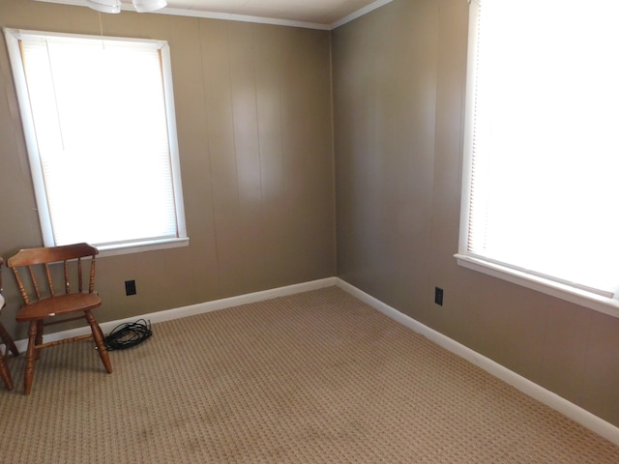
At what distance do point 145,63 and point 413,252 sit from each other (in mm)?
2243

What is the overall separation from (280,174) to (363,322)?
53.4 inches

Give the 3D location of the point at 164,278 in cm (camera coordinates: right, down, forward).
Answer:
(-110, 36, 311)

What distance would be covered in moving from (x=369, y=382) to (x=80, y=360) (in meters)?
1.83

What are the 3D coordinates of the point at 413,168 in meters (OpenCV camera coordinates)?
(0.68, -0.41, 2.68)

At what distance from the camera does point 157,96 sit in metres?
2.87

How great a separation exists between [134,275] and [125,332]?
0.41 meters

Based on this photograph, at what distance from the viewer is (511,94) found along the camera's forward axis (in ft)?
6.69

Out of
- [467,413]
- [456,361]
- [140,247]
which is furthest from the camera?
[140,247]

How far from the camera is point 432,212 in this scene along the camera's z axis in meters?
2.58

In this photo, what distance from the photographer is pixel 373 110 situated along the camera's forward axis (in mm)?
2959

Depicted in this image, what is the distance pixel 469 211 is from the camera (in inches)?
92.0

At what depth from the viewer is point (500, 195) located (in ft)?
7.10

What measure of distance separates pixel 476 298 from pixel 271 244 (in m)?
1.71

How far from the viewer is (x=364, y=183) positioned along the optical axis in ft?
10.5

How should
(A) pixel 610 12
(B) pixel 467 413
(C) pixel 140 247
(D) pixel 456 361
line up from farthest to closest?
(C) pixel 140 247 → (D) pixel 456 361 → (B) pixel 467 413 → (A) pixel 610 12

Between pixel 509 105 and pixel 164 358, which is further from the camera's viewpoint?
pixel 164 358

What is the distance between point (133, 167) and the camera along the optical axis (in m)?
2.90

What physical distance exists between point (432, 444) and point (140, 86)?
2.77 meters

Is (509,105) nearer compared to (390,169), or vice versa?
(509,105)

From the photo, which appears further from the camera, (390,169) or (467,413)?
(390,169)

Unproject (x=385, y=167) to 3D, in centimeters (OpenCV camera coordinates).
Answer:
(54, -46, 293)

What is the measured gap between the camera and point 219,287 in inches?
131
